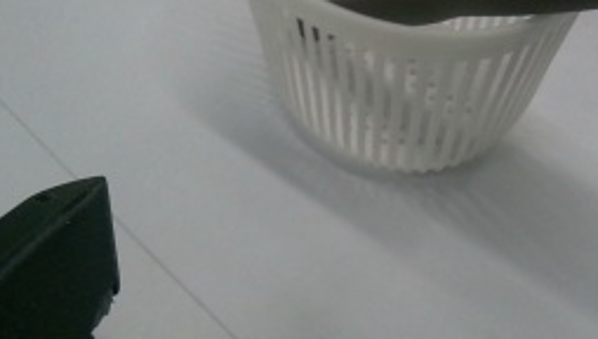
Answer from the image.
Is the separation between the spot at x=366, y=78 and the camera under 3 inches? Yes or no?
No

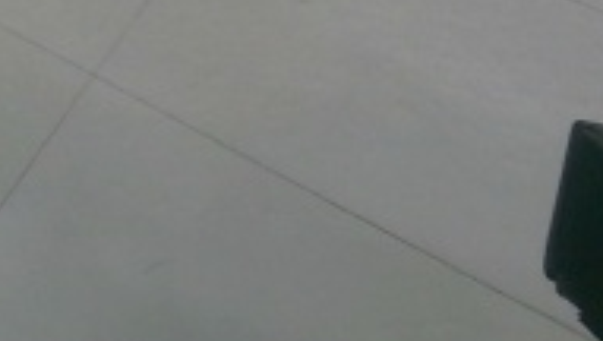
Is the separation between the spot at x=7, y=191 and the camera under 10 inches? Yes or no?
Yes

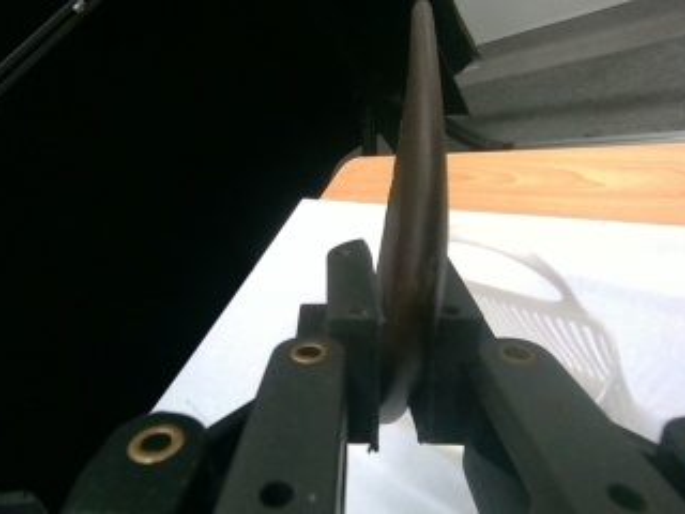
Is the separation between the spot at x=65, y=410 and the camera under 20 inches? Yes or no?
No

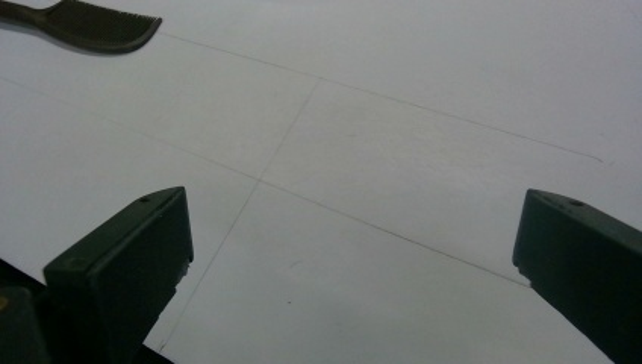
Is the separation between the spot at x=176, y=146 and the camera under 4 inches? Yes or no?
No

